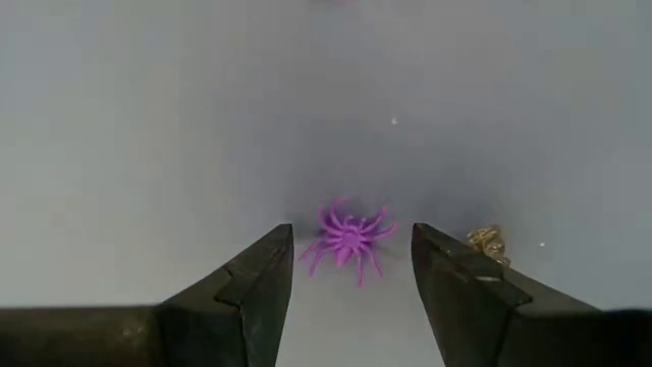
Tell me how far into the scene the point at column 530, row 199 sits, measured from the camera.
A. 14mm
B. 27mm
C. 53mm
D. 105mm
D.
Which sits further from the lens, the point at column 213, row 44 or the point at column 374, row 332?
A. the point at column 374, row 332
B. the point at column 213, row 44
A.
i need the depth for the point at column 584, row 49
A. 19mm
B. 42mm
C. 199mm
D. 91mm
D.
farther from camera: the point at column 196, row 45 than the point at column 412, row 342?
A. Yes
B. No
B.
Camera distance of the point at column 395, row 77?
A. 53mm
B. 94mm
B.
